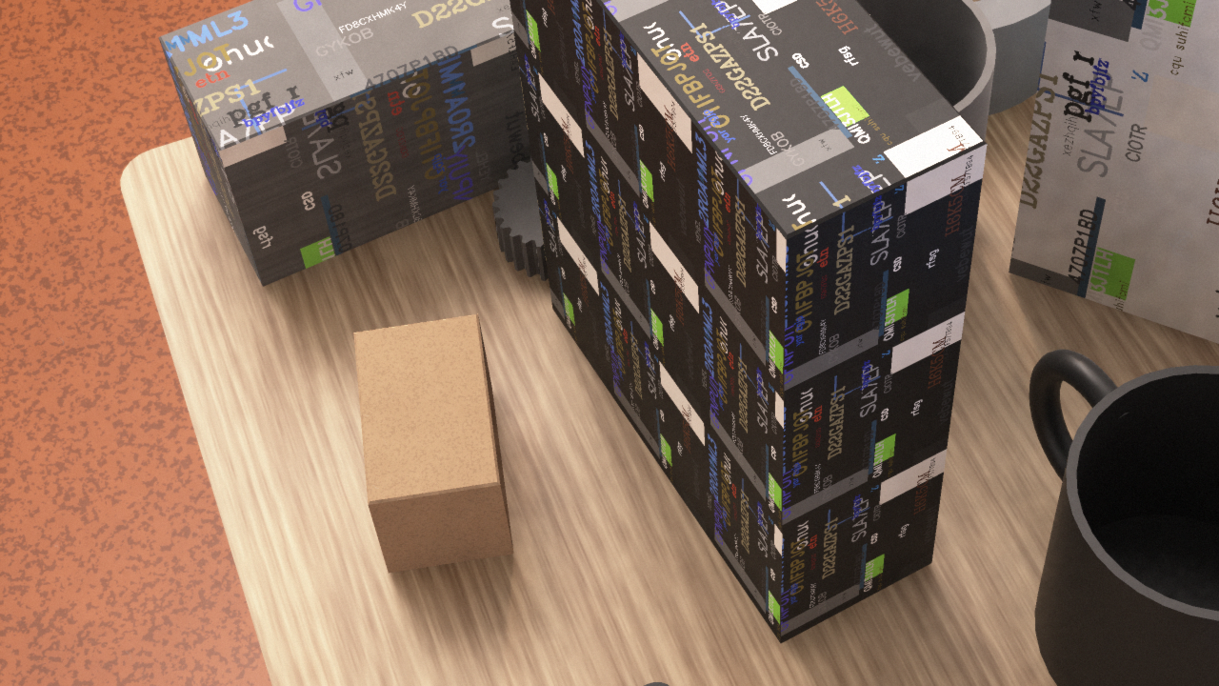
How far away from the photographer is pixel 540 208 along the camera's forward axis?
0.70 metres

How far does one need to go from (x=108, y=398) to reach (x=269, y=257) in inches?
35.21

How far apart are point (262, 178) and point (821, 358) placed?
0.26m

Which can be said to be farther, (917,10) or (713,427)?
(917,10)

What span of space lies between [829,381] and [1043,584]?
13.4 cm

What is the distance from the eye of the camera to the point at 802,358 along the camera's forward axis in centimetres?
53.9

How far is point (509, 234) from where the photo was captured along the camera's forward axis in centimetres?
74.5

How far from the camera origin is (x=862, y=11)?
1.760 feet

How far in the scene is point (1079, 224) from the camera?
70.7cm

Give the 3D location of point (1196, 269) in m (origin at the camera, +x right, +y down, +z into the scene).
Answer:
(0.200, -0.025, 0.697)

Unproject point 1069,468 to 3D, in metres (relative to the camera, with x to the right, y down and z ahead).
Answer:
(0.134, 0.036, 0.596)

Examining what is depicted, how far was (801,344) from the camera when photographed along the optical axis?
0.53m

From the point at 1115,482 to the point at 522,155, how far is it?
0.846 feet

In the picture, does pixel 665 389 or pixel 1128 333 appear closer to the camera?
pixel 665 389

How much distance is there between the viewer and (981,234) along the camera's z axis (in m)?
0.76

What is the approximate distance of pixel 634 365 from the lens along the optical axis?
67.6cm
